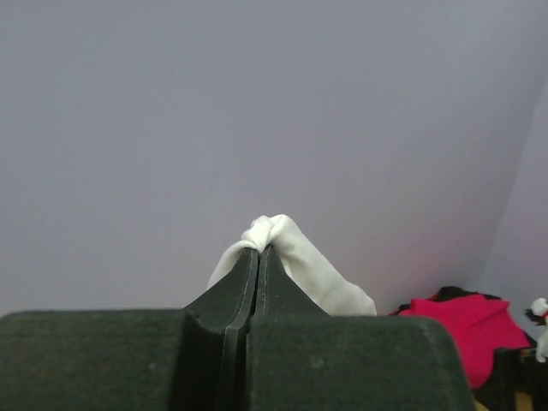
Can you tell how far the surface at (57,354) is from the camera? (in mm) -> 31 mm
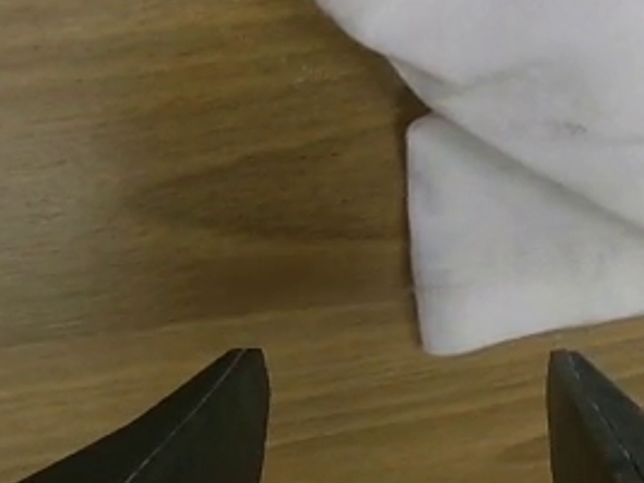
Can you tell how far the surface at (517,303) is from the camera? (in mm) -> 184 mm
